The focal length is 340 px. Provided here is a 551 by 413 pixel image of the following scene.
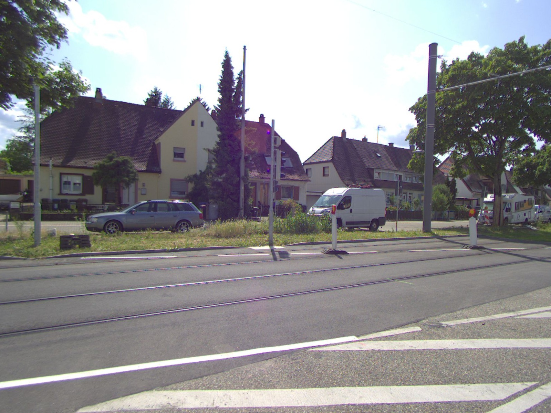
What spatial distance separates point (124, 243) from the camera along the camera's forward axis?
9752 mm

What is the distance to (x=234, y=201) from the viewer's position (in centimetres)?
2406

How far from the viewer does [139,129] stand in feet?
94.1

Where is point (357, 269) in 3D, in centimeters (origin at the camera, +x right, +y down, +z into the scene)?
(189, 141, 789)

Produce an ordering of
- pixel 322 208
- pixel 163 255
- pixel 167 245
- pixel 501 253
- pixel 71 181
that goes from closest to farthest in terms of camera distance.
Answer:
1. pixel 163 255
2. pixel 167 245
3. pixel 501 253
4. pixel 322 208
5. pixel 71 181

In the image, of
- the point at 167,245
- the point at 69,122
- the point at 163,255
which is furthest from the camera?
the point at 69,122

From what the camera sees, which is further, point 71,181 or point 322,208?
point 71,181

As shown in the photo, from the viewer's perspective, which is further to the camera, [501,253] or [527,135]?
[527,135]

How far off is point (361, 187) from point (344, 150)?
2304 centimetres

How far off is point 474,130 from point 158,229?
23648mm

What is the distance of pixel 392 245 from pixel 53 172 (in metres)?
23.2

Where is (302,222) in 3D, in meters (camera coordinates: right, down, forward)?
(1.21, 0.72, 15.49)

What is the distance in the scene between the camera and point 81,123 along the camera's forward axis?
2648cm

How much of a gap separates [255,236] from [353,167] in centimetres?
2996

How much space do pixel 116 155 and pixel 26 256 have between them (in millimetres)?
16321

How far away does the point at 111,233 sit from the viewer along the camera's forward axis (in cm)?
1212

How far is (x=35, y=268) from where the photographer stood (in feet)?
22.5

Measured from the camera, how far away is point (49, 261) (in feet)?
24.8

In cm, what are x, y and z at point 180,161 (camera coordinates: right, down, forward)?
(-796, -362, 2826)

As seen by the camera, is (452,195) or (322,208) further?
(452,195)

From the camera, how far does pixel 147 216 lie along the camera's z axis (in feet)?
45.0

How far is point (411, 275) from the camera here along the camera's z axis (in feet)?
24.0

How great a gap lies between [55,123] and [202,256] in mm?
23350
